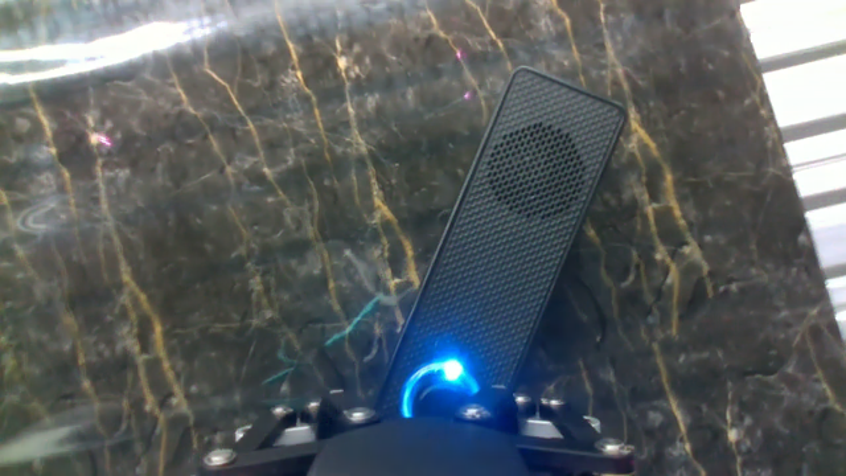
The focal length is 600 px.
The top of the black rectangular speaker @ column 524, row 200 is 5.8 centimeters above the table.
